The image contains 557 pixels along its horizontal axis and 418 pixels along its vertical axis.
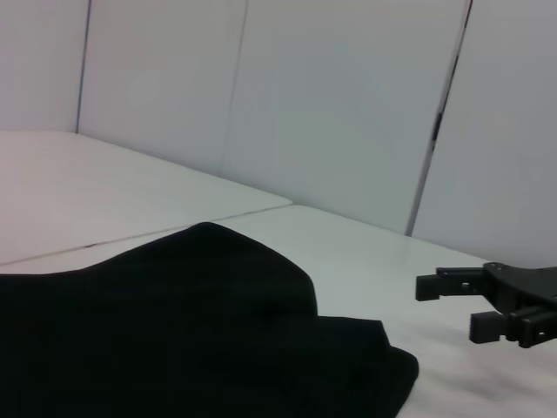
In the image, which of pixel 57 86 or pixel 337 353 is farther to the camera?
pixel 57 86

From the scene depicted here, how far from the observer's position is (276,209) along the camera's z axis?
32.67 inches

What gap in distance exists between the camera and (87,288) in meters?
0.406

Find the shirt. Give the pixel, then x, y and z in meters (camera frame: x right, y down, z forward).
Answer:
(174, 330), at (-0.068, 0.082, 0.370)

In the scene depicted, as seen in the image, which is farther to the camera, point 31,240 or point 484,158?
point 484,158

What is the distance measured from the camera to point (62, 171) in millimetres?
798

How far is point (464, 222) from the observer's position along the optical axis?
788mm

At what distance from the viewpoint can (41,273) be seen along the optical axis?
0.450m

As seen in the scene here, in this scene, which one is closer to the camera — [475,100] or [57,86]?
[475,100]

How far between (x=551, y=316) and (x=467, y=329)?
0.494 ft

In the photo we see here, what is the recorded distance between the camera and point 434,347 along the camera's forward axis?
0.447m

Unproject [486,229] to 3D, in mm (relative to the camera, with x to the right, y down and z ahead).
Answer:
(310, 24, 775)

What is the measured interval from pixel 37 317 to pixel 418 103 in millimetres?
625

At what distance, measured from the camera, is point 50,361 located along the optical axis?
0.315 m

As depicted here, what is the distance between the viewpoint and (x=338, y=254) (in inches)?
25.99

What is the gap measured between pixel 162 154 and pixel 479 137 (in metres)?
0.580

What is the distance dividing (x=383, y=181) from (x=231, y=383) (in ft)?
1.870

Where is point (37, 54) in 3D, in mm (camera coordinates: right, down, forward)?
(-448, -302, 1021)
